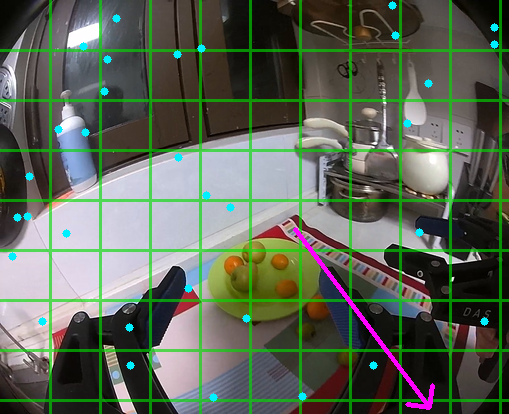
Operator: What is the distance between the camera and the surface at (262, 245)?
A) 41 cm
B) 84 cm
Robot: A)
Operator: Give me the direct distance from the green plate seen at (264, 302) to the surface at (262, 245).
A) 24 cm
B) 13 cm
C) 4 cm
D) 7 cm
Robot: B)
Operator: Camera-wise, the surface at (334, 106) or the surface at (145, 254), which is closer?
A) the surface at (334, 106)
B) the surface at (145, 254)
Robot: B)
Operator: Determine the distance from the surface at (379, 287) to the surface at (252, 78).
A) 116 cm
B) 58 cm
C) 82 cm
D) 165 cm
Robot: B)
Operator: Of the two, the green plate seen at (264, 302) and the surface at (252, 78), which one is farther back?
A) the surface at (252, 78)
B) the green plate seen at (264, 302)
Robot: A)
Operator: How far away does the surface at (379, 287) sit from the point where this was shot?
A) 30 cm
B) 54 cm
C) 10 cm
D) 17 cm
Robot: A)
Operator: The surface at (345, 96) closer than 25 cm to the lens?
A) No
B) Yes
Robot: A)
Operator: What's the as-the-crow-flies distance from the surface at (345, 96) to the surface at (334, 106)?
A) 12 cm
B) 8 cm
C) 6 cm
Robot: C)
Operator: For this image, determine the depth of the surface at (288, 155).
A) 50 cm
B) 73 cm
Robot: A)
